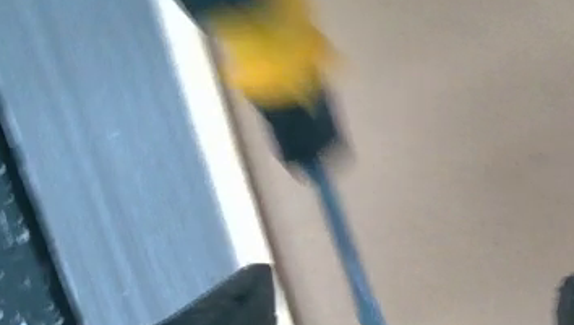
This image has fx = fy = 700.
measured depth of the spot at (488, 10) (millimeters) ... 309
measured depth of the spot at (321, 216) (millimeters) ... 328
measured depth of the spot at (114, 264) (millimeters) ... 358
measured depth of the spot at (487, 309) (millimeters) ... 308
measured depth of the spot at (117, 111) (millimeters) ... 357
